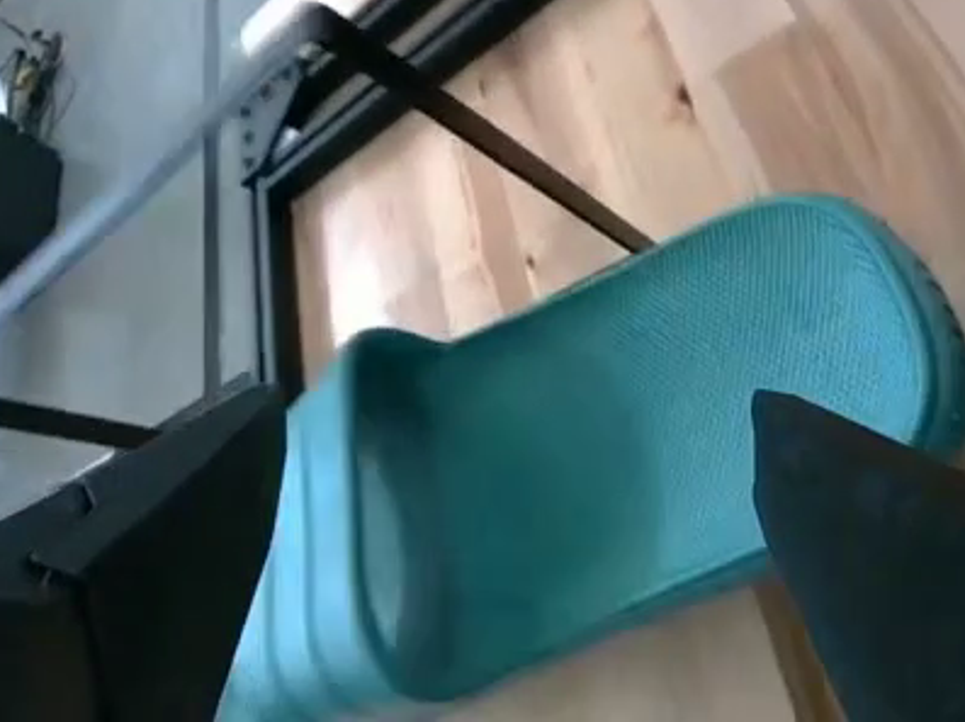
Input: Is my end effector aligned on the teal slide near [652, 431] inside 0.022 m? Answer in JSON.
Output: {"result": false}
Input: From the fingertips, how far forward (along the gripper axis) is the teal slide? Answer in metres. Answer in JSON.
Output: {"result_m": 0.066}
